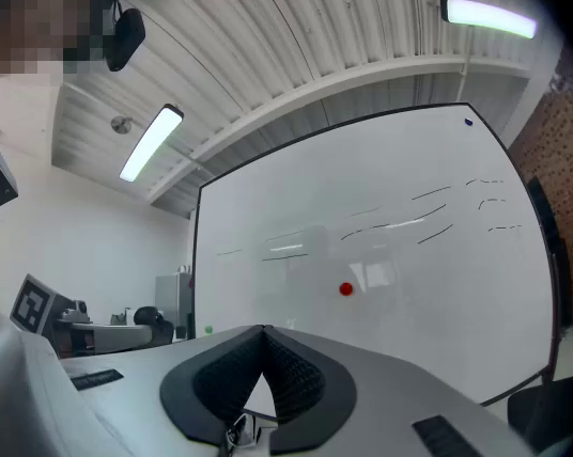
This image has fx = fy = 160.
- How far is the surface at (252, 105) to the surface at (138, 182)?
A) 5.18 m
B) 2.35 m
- B
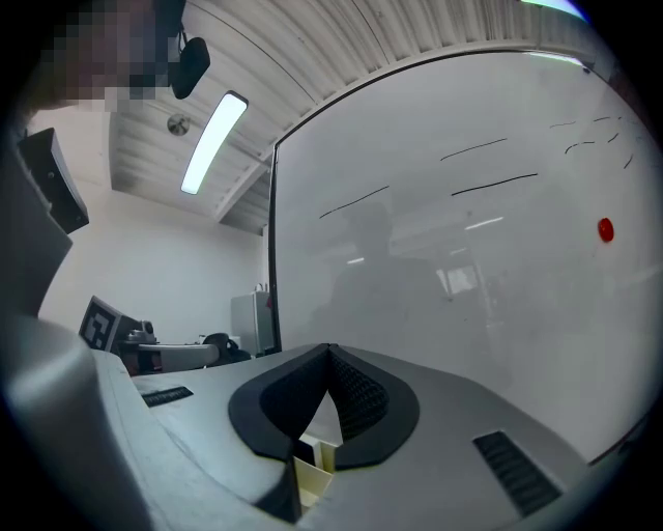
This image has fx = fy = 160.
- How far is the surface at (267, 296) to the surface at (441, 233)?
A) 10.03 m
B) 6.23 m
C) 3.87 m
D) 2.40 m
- D
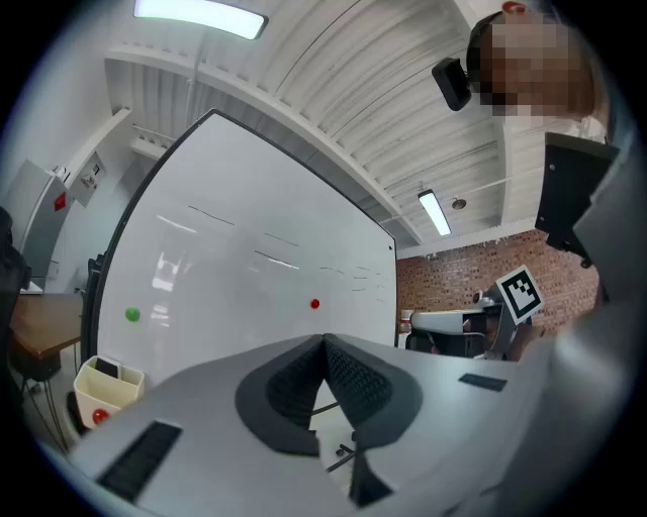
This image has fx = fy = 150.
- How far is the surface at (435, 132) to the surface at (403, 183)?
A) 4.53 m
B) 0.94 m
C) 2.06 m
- B
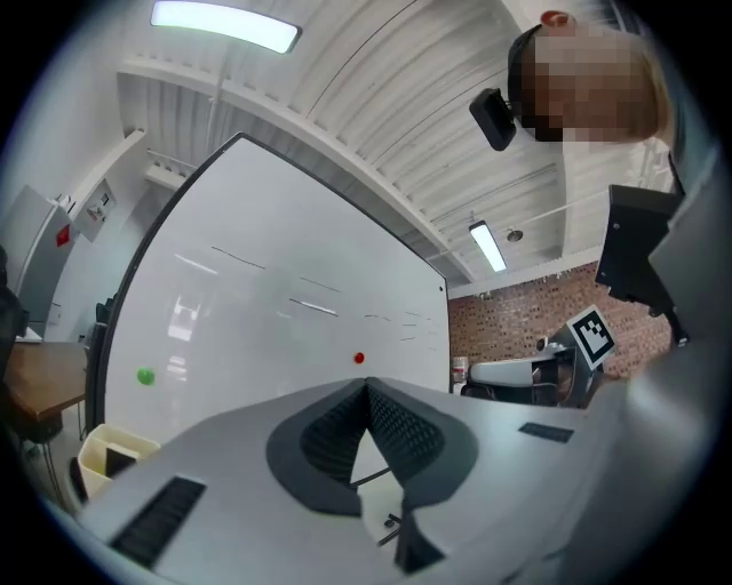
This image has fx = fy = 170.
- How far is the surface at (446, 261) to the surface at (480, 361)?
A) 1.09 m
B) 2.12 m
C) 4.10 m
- B
